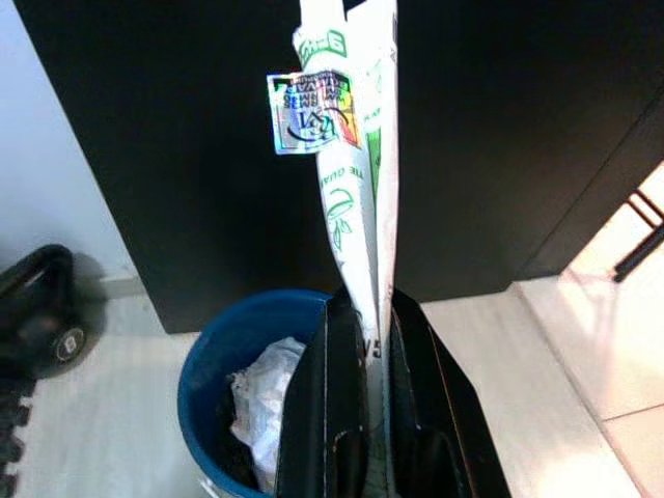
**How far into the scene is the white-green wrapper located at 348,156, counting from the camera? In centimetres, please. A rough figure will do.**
Approximately 10 cm.

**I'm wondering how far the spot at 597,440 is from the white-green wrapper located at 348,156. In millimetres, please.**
I get 999 mm.

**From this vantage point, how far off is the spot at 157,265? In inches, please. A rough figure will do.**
Somewhere near 26 in.

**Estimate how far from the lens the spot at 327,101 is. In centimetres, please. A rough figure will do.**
Depth: 11 cm.

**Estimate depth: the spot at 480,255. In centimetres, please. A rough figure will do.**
About 86 cm.

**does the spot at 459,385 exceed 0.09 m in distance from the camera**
no

